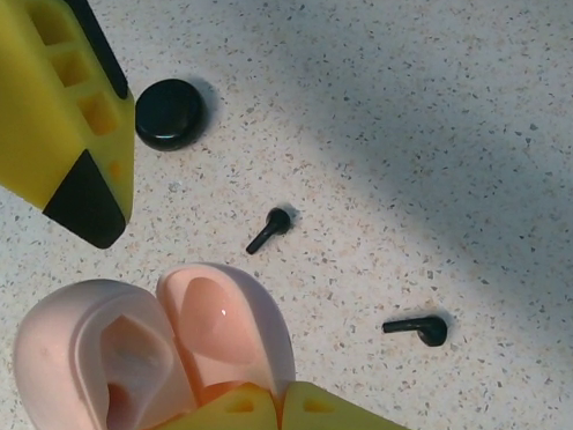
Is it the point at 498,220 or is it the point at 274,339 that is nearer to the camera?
the point at 274,339

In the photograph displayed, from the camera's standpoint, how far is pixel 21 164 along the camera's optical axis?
0.381 ft

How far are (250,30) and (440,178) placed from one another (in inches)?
6.61

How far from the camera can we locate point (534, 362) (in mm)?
228

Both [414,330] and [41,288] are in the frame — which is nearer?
[414,330]

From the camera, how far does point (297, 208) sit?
0.904 ft

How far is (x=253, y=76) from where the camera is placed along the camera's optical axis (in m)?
0.310

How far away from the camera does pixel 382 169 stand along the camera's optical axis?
27.4cm

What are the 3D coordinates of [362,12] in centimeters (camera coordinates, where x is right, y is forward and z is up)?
(5.1, 31.1, 13.6)

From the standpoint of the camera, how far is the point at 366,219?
266mm

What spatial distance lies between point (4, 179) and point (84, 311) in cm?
7.1

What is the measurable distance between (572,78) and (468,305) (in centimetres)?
15.0

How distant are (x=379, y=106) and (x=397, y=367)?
156 mm

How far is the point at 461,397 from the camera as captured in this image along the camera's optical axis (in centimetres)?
22.8

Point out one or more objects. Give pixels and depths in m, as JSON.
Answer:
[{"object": "open pink case", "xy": [133, 362], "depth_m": 0.078}, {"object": "black earbud", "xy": [270, 230], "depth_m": 0.262}]

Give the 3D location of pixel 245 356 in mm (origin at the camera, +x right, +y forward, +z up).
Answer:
(-7, 81, -26)

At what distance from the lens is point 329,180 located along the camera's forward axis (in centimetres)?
27.8

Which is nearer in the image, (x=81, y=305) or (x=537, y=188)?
(x=81, y=305)
